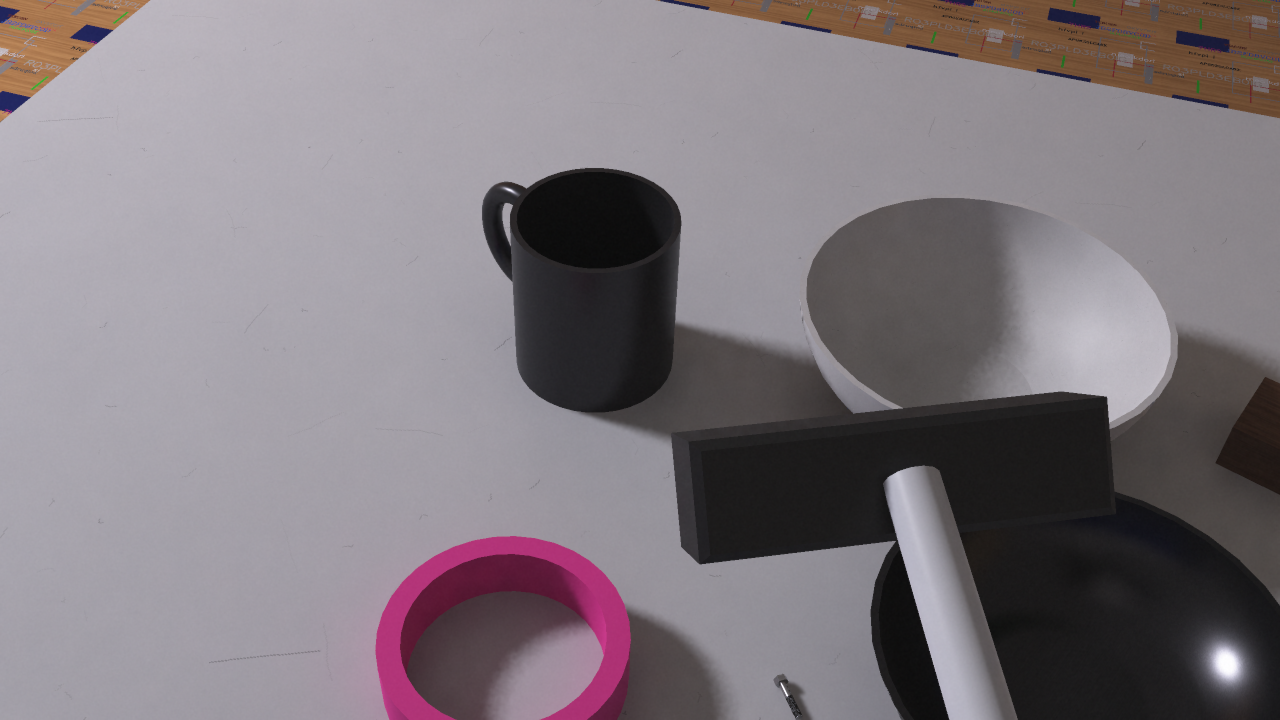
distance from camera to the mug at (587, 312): 56.7 cm
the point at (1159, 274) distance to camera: 69.4 cm
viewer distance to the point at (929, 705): 48.9 cm
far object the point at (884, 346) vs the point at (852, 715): the point at (884, 346)
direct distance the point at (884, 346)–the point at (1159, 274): 16.7 cm
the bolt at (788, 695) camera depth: 50.0 cm
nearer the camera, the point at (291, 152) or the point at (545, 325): the point at (545, 325)
